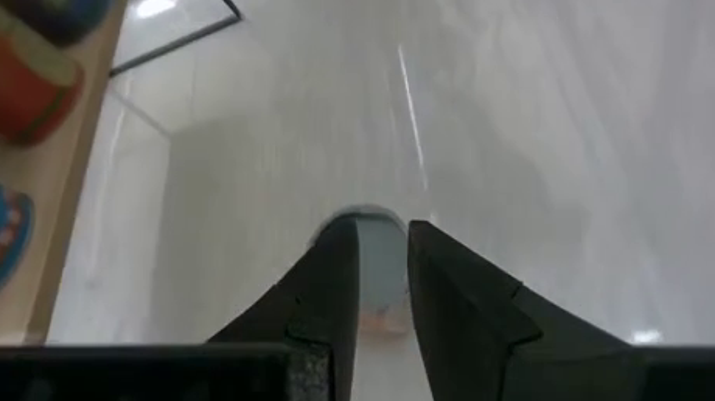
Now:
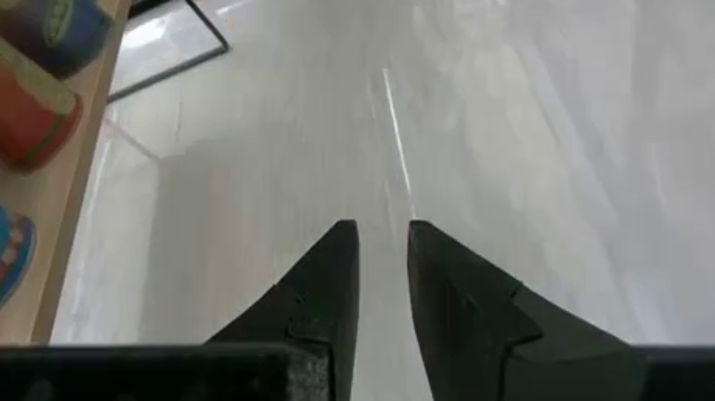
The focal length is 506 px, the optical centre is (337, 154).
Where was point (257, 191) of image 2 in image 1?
[269, 170]
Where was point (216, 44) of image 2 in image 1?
[228, 13]
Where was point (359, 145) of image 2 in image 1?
[377, 122]
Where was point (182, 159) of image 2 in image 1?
[191, 134]
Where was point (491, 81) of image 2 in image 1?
[521, 56]
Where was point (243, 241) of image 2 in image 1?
[254, 221]
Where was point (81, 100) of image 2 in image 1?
[83, 71]
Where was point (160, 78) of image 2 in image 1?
[170, 49]
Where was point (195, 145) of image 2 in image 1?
[204, 119]
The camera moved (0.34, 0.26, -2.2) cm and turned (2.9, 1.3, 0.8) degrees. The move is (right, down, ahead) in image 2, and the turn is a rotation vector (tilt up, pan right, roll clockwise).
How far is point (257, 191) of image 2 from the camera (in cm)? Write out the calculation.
Match in image 1: (269, 170)
Lens distortion: small
With the camera's turn undone = (269, 170) rotated by (-2.9, -1.3, -0.8) degrees = (257, 197)
Shift in y = 197 − 191 = 6 px, too small to triangulate
Depth ≈ 43.0 cm
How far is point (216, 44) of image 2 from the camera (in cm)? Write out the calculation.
Match in image 1: (228, 13)
Lens distortion: small
With the camera's turn undone = (228, 13) rotated by (-2.9, -1.3, -0.8) degrees = (216, 41)
Shift in y = 41 − 44 = -3 px, too small to triangulate
Depth ≈ 56.7 cm
